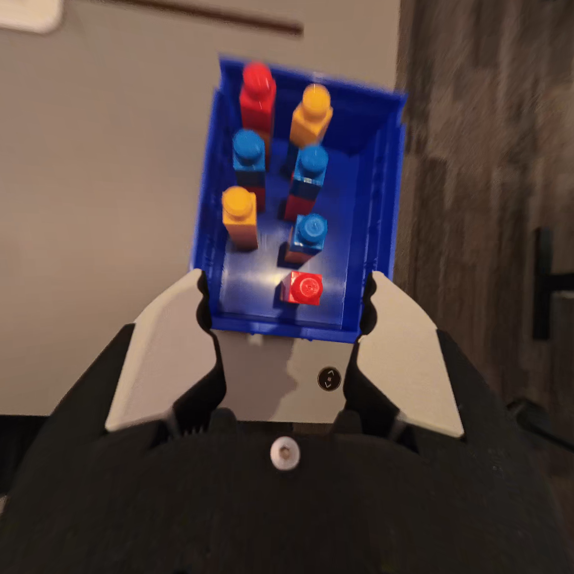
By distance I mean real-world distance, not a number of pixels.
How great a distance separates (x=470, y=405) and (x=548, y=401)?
1.766 metres

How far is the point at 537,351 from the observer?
1.200m

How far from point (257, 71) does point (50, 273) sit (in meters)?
0.355

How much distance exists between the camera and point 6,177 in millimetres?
322

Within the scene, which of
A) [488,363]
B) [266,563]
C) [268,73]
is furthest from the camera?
[488,363]

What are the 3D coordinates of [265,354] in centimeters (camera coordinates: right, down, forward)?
(-3.0, 9.7, 34.7)

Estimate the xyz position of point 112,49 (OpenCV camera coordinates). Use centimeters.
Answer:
(-24.9, -33.8, 34.3)

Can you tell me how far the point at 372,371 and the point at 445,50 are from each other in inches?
73.32

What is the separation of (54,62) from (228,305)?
1.359ft

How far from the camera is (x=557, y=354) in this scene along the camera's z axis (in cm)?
121.0

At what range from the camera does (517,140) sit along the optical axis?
124.8 centimetres

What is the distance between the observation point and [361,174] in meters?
0.358

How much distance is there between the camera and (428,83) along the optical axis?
1.212m

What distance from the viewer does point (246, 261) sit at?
1.141 ft

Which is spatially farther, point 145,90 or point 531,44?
point 531,44

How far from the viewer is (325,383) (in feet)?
1.156

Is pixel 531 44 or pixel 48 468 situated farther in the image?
pixel 531 44
